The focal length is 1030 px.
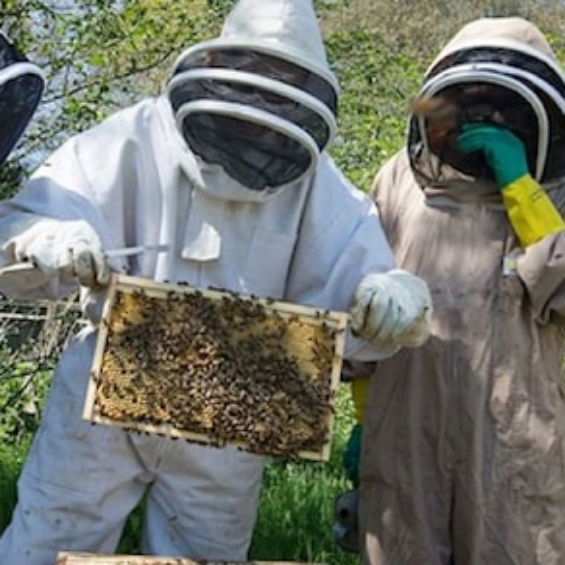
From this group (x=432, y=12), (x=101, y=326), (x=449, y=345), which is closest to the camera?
(x=101, y=326)

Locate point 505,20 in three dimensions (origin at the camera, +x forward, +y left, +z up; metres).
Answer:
(3.36, -0.69, 0.82)

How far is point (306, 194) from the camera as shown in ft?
10.2

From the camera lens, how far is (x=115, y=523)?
2.94 m

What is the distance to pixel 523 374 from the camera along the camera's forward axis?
3177 mm

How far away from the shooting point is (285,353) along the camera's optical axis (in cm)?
279

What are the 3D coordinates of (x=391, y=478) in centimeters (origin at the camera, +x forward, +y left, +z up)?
(323, -34, -61)

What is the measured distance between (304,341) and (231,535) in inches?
25.2

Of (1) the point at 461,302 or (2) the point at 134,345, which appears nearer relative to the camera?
(2) the point at 134,345

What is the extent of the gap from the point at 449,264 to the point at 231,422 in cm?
100

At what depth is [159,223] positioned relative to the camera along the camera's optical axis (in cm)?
299

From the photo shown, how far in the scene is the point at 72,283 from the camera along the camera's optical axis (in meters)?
2.77

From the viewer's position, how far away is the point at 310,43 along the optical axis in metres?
2.89

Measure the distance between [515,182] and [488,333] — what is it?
1.49 feet

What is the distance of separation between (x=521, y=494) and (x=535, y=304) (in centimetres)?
57

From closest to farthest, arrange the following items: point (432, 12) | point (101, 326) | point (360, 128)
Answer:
point (101, 326) < point (360, 128) < point (432, 12)

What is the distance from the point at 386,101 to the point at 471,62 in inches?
369

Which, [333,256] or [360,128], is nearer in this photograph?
[333,256]

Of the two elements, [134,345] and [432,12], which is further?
[432,12]

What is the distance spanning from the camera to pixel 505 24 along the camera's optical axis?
10.8 feet

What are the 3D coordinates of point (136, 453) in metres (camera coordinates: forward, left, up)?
(2.91, 0.42, -0.49)

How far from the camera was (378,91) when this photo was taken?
9.85 metres

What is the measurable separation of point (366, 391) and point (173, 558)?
1009 mm
